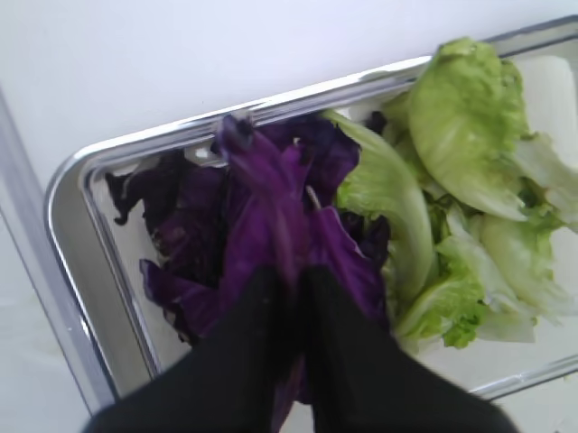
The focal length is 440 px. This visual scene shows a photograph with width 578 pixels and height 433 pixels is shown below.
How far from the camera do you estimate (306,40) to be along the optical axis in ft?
0.626

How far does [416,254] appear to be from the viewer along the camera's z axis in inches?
7.03

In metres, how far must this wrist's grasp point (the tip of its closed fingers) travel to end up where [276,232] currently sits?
0.023

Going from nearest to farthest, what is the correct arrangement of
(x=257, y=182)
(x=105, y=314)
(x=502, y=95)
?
1. (x=257, y=182)
2. (x=502, y=95)
3. (x=105, y=314)

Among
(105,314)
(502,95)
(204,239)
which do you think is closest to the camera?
(502,95)

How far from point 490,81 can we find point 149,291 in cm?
13.8

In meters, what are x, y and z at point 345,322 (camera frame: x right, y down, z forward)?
(0.011, 0.025, 0.086)

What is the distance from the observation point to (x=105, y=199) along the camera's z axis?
155mm

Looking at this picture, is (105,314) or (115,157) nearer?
(115,157)

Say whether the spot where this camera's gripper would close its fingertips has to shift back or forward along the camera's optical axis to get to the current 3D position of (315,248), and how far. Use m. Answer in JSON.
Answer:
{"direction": "forward", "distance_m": 0.054}

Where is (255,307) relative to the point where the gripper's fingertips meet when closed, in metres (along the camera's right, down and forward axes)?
(-0.008, -0.005, -0.029)

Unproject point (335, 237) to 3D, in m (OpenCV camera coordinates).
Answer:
(0.018, 0.017, 0.175)

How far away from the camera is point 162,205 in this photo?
170 mm

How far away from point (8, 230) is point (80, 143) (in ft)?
0.159

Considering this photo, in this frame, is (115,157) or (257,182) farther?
(115,157)

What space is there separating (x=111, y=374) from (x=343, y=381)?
16.8cm

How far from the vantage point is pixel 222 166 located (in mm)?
176

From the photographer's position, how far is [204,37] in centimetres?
18.6

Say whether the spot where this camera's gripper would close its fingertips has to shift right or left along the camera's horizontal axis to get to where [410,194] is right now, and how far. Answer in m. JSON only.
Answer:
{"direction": "right", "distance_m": 0.046}

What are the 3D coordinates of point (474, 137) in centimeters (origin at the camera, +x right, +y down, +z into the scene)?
(6.4, -2.0, 15.4)

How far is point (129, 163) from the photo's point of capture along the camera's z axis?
157 mm

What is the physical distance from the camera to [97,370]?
208mm

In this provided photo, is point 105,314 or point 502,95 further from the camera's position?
point 105,314

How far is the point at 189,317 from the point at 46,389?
0.286 feet

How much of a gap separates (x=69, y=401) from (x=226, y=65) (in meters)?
0.172

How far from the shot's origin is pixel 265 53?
19.0 cm

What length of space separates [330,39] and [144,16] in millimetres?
78
